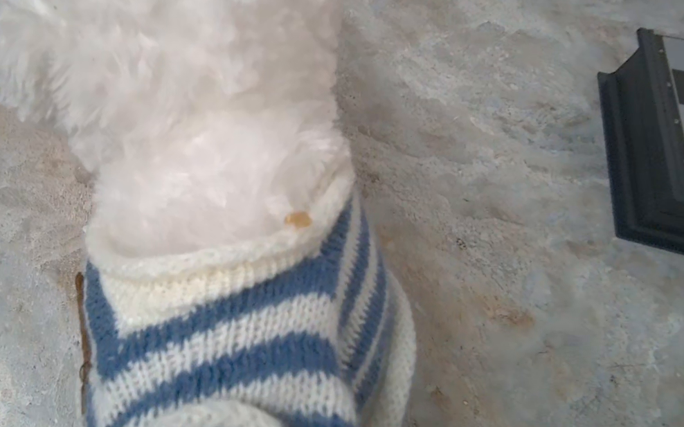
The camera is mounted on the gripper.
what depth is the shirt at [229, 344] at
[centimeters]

9.9

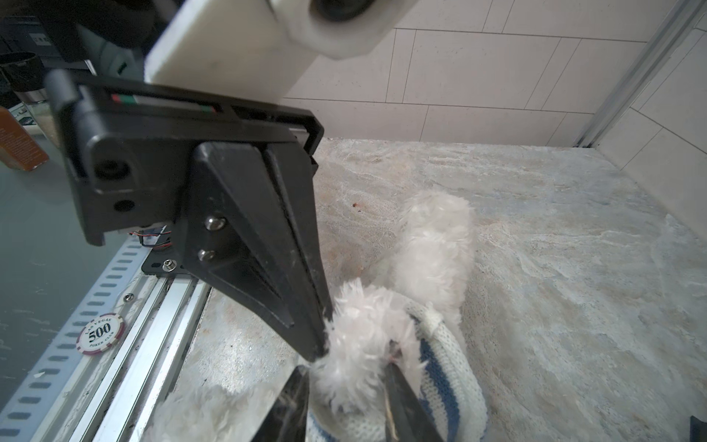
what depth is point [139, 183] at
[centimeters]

7.9

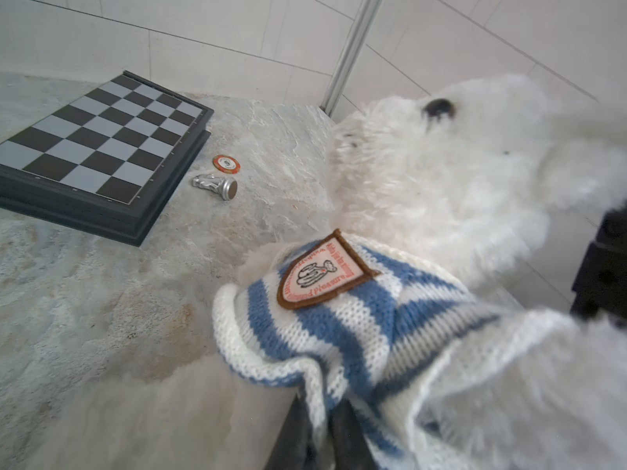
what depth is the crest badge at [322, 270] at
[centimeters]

9.6

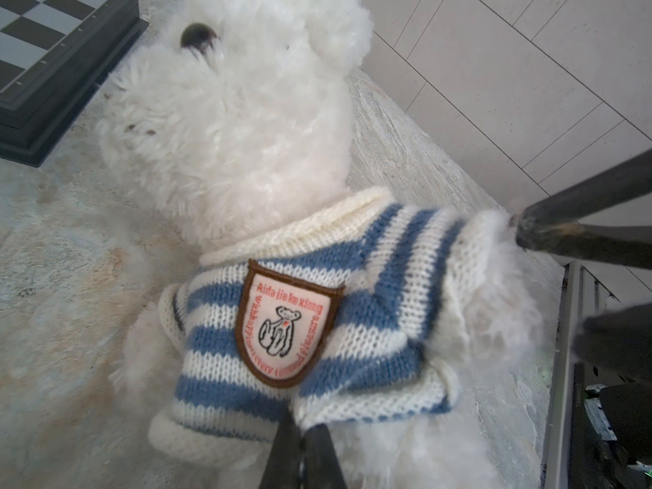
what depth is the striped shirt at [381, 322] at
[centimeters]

8.2

